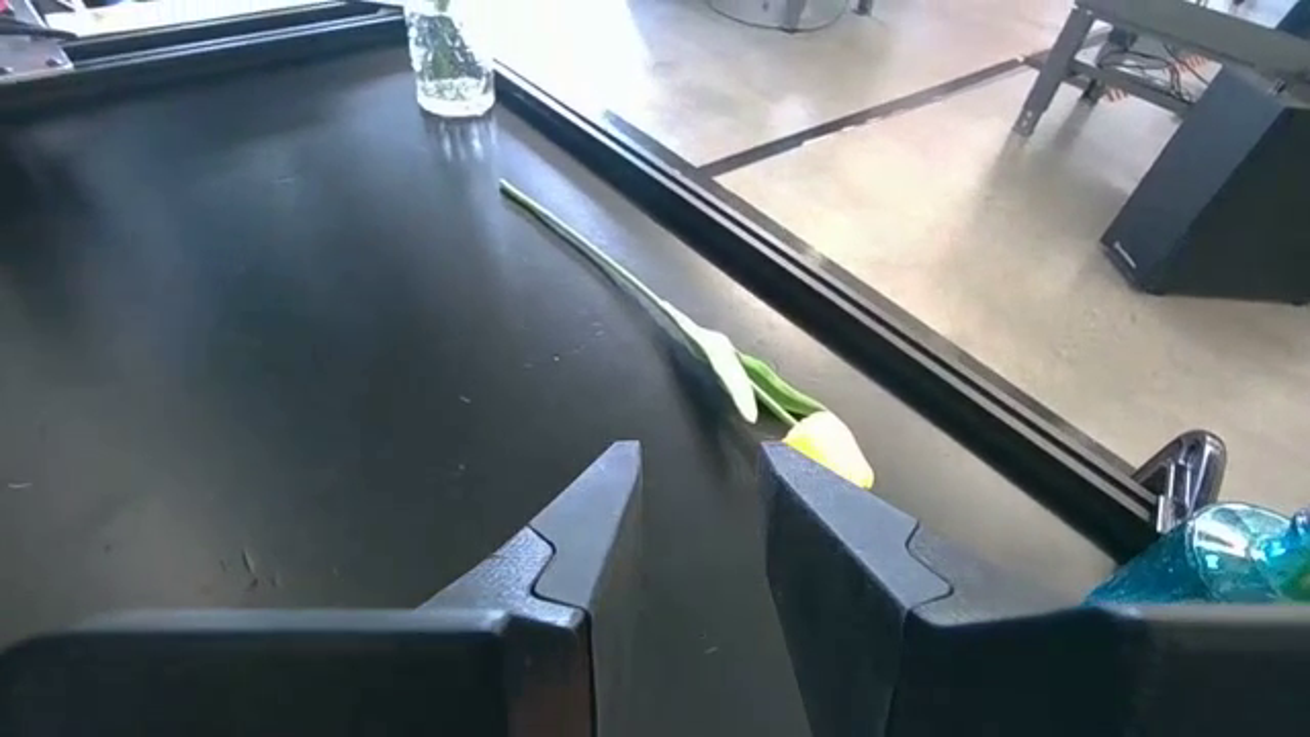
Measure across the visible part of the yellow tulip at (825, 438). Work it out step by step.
Physical size ≈ 3.6 cm
Edge pixels: (800, 423), (868, 463)
Apparent size = sqrt((868 - 800)^2 + (463 - 423)^2) = 79 px
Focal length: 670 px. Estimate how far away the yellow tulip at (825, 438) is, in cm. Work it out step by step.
Depth = focal length * physical size / apparent size = 670 * 3.6 / 79 = 30.5 cm
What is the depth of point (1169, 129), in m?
2.71
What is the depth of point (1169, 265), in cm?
183.4
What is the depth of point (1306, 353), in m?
1.79
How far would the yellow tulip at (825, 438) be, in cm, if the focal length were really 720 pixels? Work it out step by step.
Depth = focal length * physical size / apparent size = 720 * 3.6 / 79 = 32.8 cm
